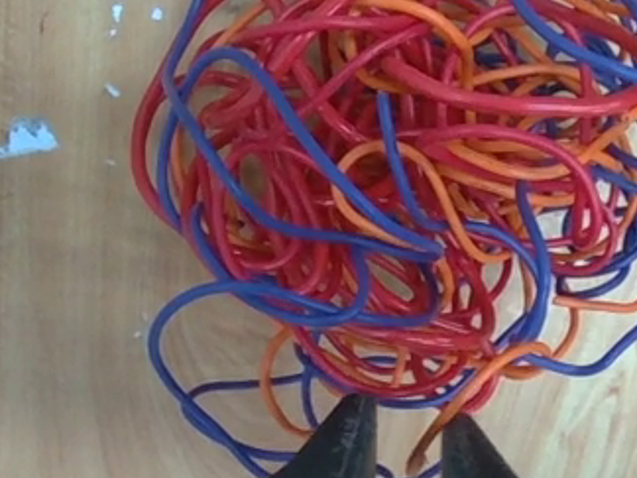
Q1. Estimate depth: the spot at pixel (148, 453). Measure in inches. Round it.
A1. That's 8 in.

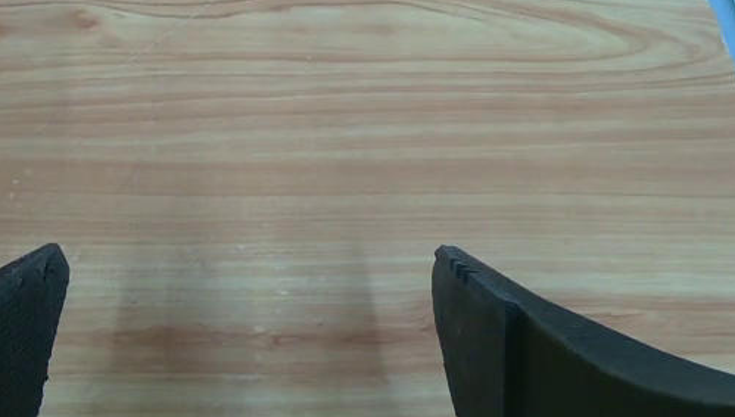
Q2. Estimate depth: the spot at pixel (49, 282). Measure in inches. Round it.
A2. That's 5 in.

